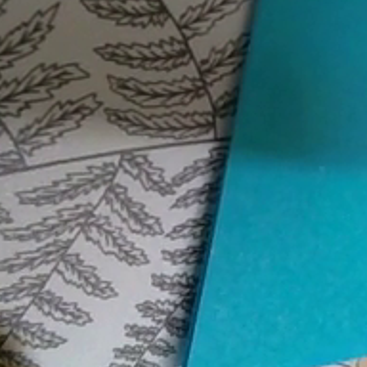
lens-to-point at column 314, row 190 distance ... 0.11 m.
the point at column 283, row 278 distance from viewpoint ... 0.12 m.
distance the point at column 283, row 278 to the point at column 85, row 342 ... 0.03 m.
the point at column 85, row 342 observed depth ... 0.10 m.
